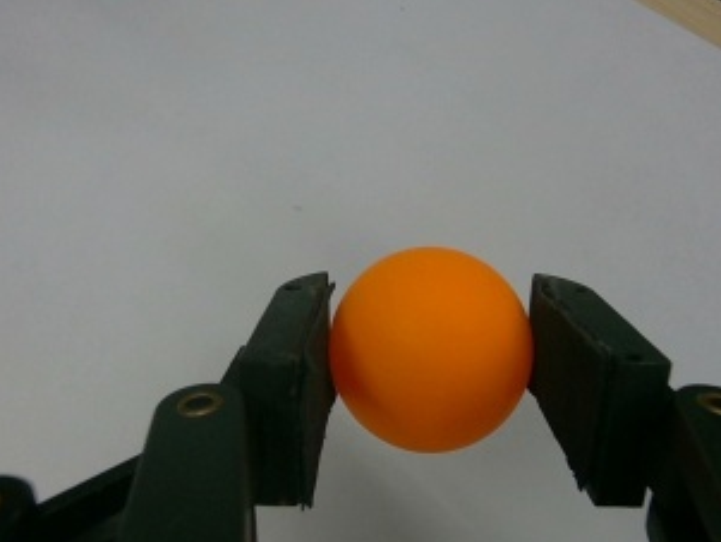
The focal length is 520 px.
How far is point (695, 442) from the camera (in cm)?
6.0
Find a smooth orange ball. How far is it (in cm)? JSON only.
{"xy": [432, 336], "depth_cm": 7.9}
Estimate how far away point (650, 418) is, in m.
0.071
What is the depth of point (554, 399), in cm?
8.7
